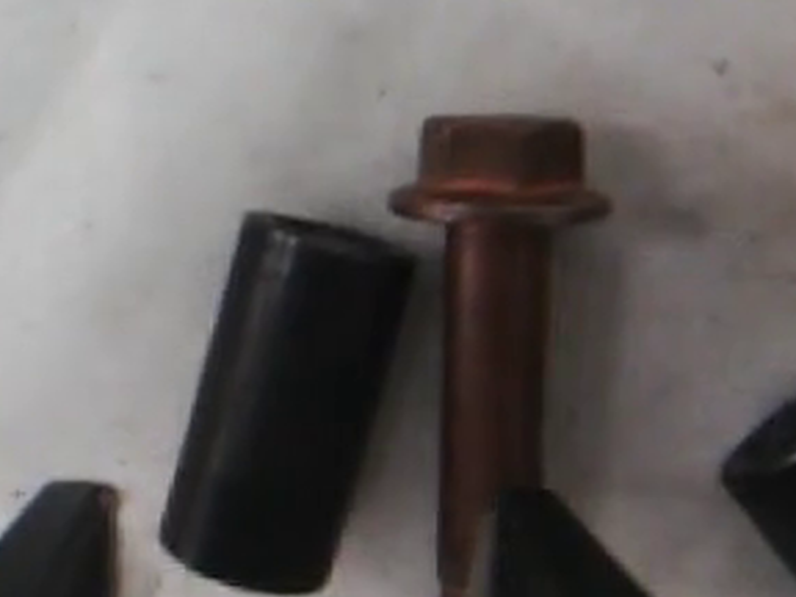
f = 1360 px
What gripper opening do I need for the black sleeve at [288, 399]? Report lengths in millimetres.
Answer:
About 17 millimetres
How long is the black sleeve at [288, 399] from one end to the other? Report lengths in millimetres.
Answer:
About 35 millimetres
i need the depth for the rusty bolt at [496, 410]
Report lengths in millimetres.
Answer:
About 125 millimetres
